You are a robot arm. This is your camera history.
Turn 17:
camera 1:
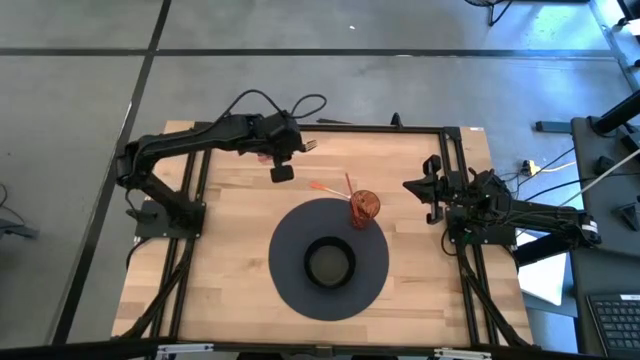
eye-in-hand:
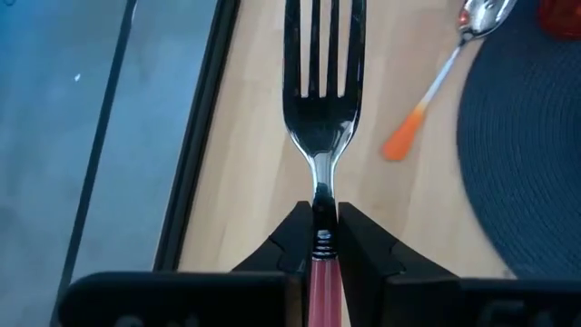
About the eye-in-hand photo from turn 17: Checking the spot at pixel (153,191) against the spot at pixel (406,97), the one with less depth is the spot at pixel (406,97).
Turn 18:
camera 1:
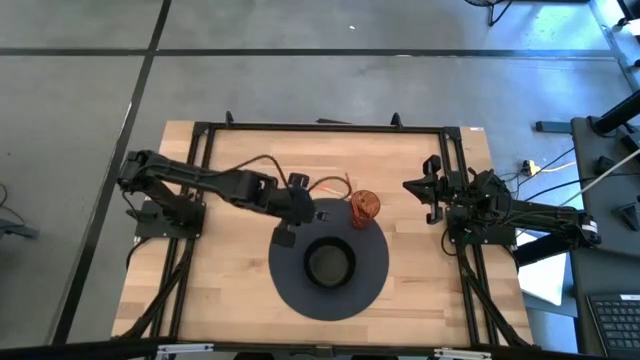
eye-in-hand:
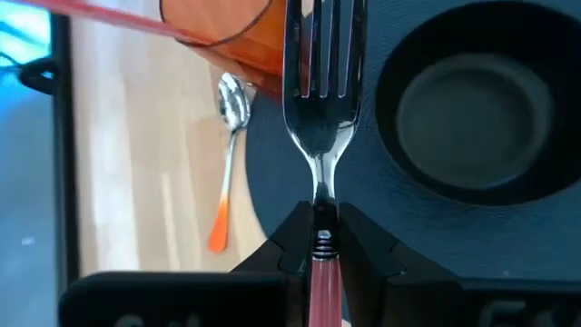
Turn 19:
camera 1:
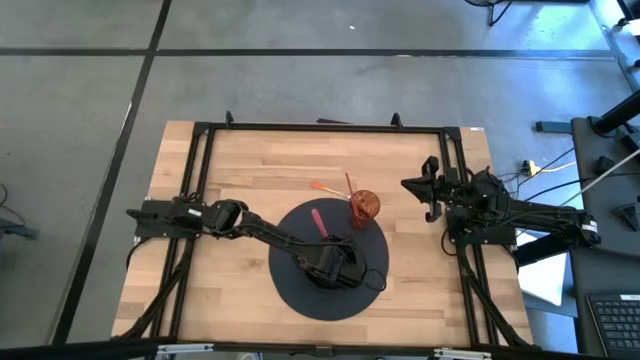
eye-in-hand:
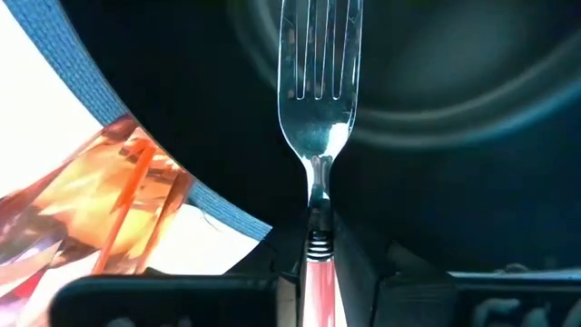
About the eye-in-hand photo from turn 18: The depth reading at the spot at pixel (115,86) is 0.421 meters.
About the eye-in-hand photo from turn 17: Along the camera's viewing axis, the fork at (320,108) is 0.095 meters out.
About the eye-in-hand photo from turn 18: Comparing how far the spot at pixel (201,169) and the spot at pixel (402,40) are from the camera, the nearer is the spot at pixel (402,40).
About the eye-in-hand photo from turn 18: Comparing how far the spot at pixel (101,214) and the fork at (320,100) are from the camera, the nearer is the fork at (320,100).
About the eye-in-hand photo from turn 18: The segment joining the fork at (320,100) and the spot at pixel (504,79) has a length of 0.256 meters.
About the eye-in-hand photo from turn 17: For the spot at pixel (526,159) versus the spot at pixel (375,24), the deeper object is the spot at pixel (375,24).
